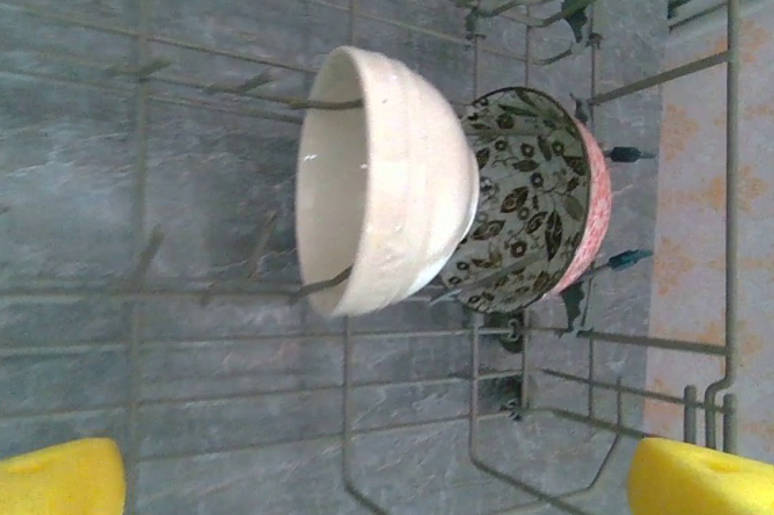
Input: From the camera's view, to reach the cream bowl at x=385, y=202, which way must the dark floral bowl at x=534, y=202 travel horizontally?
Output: left
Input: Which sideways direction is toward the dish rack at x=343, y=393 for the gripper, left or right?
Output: left
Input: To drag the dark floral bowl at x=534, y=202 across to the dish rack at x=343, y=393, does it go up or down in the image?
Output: down
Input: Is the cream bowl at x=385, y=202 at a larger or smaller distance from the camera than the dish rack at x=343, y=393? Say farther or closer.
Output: closer
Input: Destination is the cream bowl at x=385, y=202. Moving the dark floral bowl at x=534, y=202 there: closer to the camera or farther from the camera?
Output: closer
